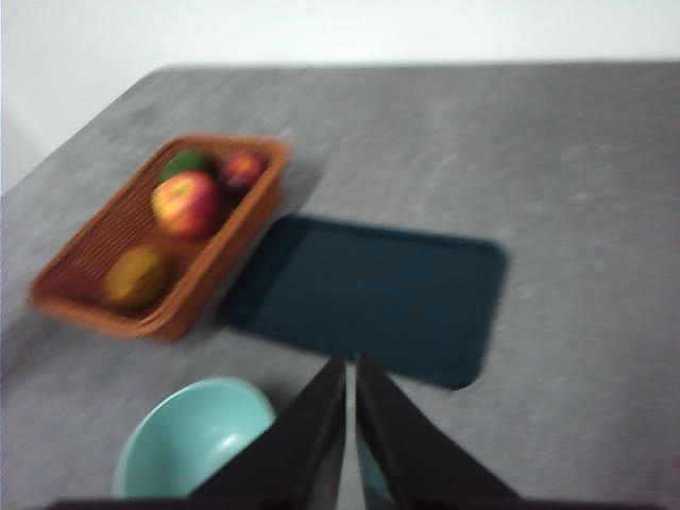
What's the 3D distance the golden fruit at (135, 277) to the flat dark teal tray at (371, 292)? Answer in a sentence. A straight line from the golden fruit at (135, 277) to the flat dark teal tray at (371, 292) would be 9.4in long.
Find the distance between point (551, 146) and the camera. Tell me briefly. Point (551, 146) appears at a camera distance of 21.8in.
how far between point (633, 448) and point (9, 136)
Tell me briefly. Point (633, 448) and point (9, 136) are 57.3in apart.
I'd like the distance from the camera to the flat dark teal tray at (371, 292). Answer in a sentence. The camera is separated from the flat dark teal tray at (371, 292) by 18.5in.
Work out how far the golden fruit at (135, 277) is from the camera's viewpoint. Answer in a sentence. The distance between the lens and the golden fruit at (135, 277) is 19.2in.
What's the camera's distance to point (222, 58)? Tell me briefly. In camera coordinates, point (222, 58) has a depth of 35.4in.
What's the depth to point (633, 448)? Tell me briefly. The depth of point (633, 448) is 13.1in.
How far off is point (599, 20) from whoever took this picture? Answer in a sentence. From where the picture was taken, point (599, 20) is about 23.8in away.
